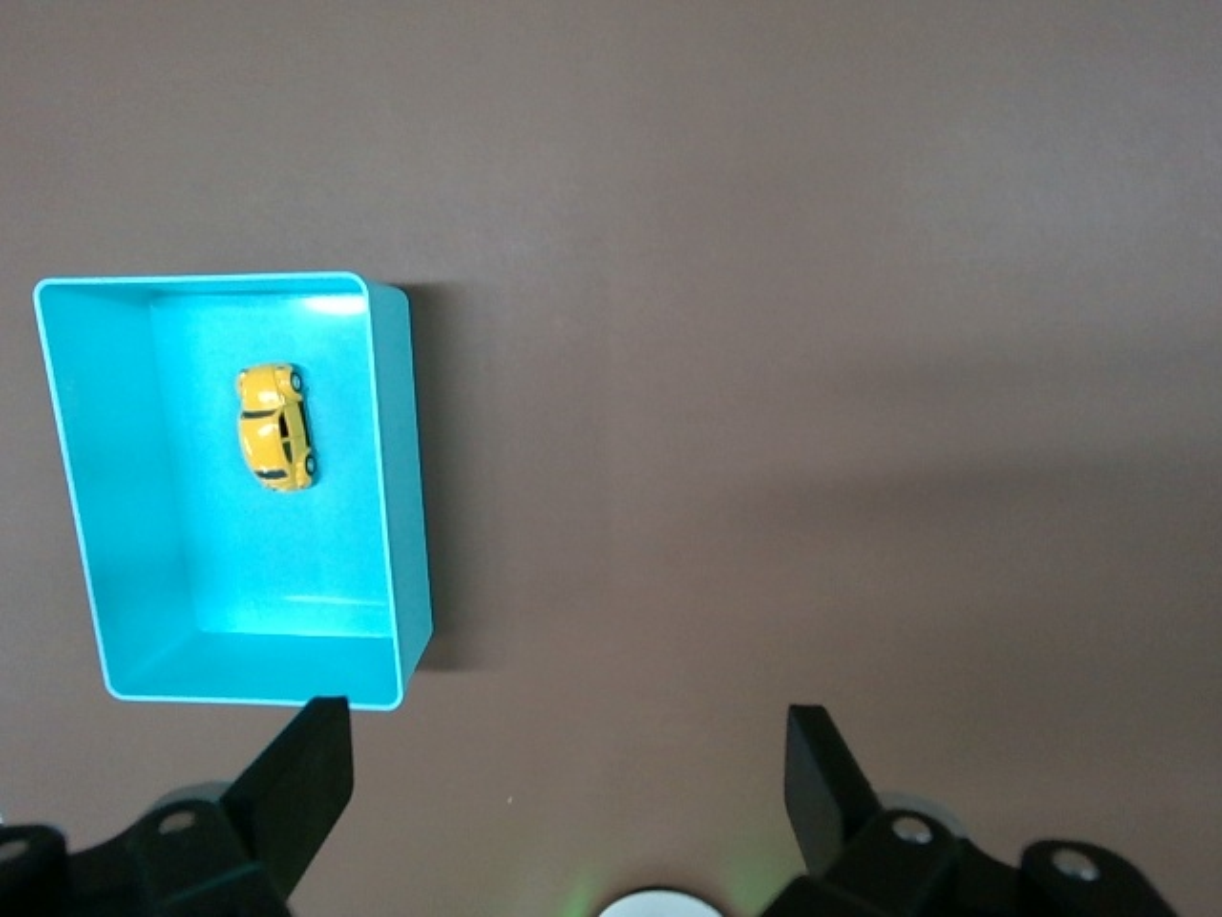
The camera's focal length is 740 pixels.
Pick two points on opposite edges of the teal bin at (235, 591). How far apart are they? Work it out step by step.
True size ≈ 24.9 cm
Edges: (74, 504), (419, 479)
Size in the image = sqrt((419 - 74)^2 + (504 - 479)^2) = 346 px
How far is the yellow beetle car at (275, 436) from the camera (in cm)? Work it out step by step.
True size ≈ 10.0 cm
Edges: (263, 366), (284, 489)
Size in the image = sqrt((284 - 263)^2 + (489 - 366)^2) = 125 px
Depth = focal length * true size / size in the image = 740 * 10.0 / 125 = 59.2 cm
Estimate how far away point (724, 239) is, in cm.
55.6
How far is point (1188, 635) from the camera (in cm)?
59.6
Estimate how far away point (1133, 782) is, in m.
0.630
